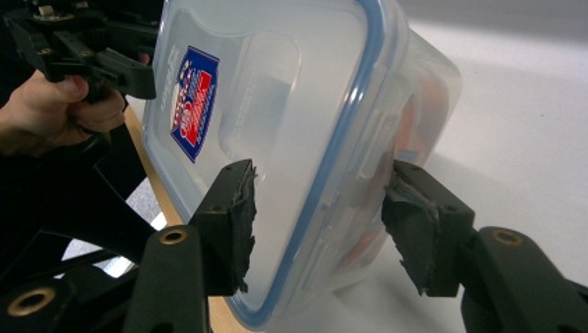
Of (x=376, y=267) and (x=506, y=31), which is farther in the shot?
(x=506, y=31)

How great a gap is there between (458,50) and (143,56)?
0.244 m

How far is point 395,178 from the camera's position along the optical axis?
0.294 ft

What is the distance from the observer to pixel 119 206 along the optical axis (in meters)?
0.442

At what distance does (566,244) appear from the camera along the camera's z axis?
0.393 ft

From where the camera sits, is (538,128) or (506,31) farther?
(506,31)

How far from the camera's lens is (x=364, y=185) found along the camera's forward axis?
9.0 cm

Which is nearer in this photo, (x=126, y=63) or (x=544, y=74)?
(x=544, y=74)

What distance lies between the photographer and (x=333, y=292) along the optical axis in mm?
158

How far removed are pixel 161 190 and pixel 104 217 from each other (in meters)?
0.194

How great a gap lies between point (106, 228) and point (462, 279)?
0.480 m

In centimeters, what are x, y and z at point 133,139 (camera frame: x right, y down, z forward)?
(-20.3, -3.4, 38.3)

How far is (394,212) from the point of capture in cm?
8.6

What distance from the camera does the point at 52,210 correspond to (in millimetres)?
354

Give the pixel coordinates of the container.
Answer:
(290, 104)

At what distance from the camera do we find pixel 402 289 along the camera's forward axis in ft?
0.467

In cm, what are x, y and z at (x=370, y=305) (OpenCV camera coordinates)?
(3.8, 6.8, 14.6)

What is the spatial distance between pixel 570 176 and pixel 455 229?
0.105 m
